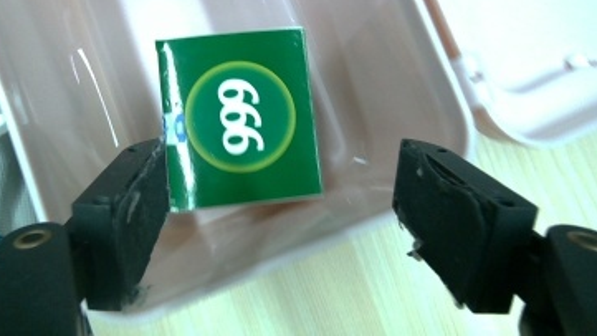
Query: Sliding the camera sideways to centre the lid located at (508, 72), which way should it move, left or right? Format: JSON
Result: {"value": "right"}
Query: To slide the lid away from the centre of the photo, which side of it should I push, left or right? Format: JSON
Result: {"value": "left"}
